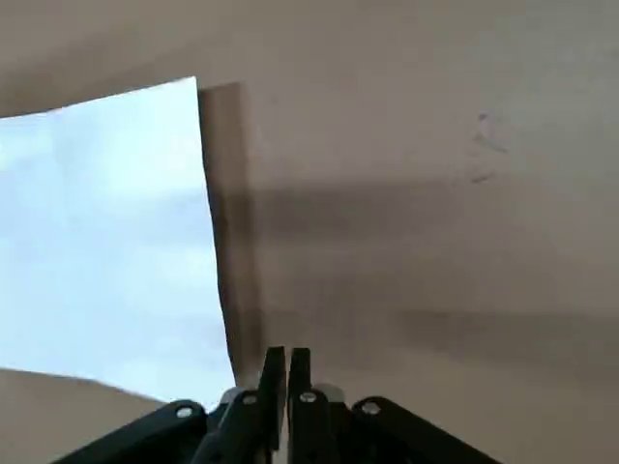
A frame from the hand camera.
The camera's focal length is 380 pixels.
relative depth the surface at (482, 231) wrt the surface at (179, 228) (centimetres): -6.0
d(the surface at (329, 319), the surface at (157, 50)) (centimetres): 18.7
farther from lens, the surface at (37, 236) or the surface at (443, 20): surface at (37, 236)
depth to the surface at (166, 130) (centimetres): 22.5
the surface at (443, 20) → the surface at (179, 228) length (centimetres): 18.4
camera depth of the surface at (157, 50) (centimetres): 22.0
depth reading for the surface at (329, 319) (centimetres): 21.4
